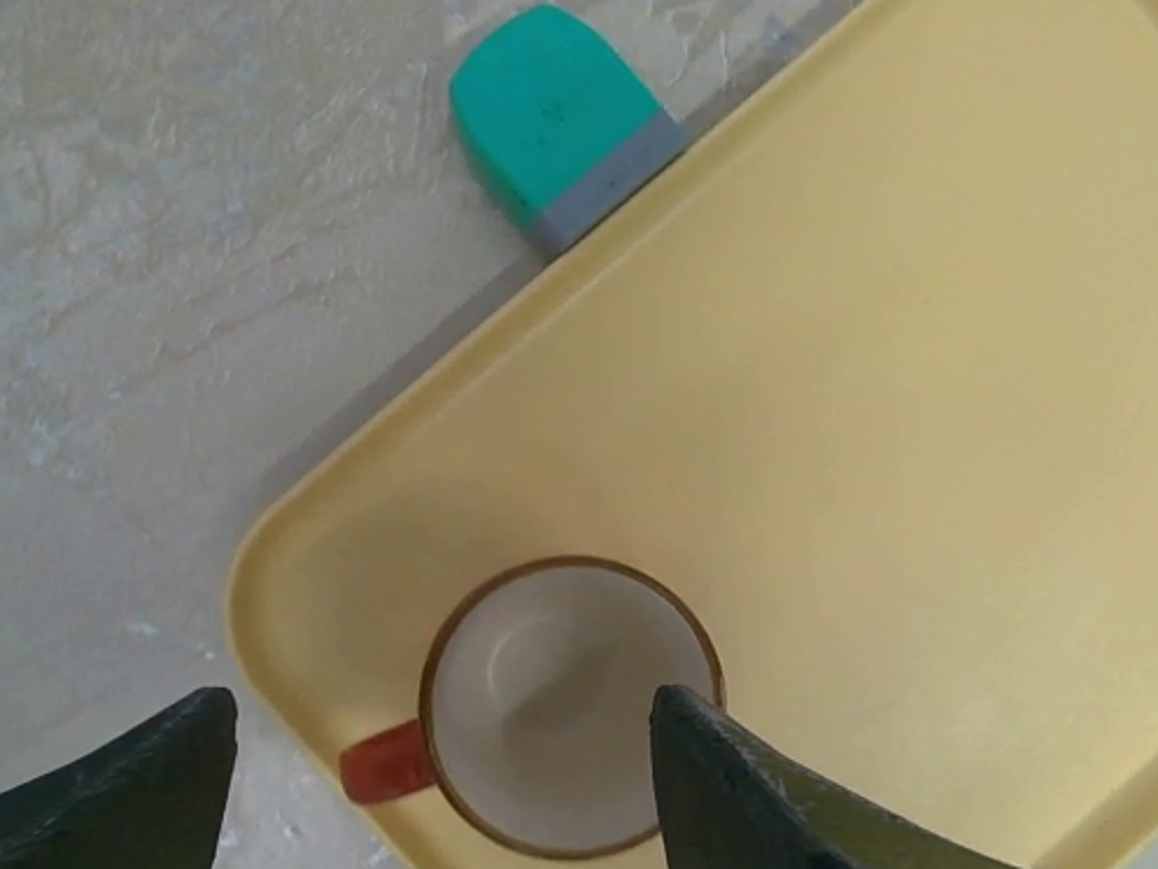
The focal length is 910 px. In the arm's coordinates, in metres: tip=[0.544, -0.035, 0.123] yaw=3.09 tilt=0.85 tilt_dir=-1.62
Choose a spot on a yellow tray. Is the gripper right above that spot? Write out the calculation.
Yellow tray: pixel (877, 380)
Where the gripper would land: (449, 680)
Offset right in the picture ≈ 0.114 m
Offset up in the picture ≈ 0.076 m
Picture right, in the arm's axes = (cos(yaw), sin(yaw)) = (cos(3.09), sin(3.09)) = (-0.999, 0.052)
Picture up, in the arm's axes = (-sin(yaw), cos(yaw)) = (-0.052, -0.999)
Move = offset right × picture right + offset up × picture up = 0.114 × (-0.999, 0.052) + 0.076 × (-0.052, -0.999) = (-0.118, -0.070) m
Goal = tip + move = (0.544, -0.035) + (-0.118, -0.070) = (0.426, -0.105) m
Length of the move = √((-0.118)² + (-0.070)²) = 0.137 m
Lined up (within 0.02 m)? 0.137 ≥ 0.02, so no
